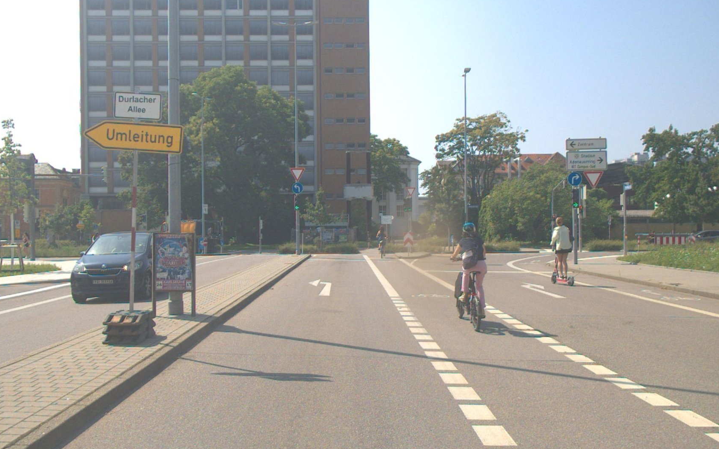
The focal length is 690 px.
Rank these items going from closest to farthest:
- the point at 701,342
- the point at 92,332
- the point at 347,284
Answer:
the point at 92,332 → the point at 701,342 → the point at 347,284

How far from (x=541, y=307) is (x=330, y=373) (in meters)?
7.84

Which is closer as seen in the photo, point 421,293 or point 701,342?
point 701,342

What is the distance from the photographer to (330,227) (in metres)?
76.0

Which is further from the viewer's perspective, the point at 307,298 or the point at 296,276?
the point at 296,276

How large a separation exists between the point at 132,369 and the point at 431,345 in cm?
410

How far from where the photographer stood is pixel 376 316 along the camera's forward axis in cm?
1226

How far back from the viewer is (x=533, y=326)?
37.1ft

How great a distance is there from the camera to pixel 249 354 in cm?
842

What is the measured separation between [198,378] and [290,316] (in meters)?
4.88

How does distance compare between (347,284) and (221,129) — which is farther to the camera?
(221,129)

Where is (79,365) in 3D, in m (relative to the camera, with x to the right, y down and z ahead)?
(-2.87, 1.38, 6.99)

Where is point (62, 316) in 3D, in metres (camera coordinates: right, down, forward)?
(-5.22, 1.54, 11.97)

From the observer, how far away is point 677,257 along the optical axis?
85.7 feet

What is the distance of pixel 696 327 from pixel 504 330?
3.35m

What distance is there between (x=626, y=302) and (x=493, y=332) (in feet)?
19.8

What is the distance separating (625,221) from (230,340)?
78.0m

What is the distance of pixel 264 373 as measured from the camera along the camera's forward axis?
7.25 m

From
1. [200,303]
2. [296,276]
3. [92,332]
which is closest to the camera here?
[92,332]

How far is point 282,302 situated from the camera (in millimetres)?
14176

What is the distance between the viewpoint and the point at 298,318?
11732 millimetres

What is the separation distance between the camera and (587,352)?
8.95 m

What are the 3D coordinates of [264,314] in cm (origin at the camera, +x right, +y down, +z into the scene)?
(-169, 153, 1217)
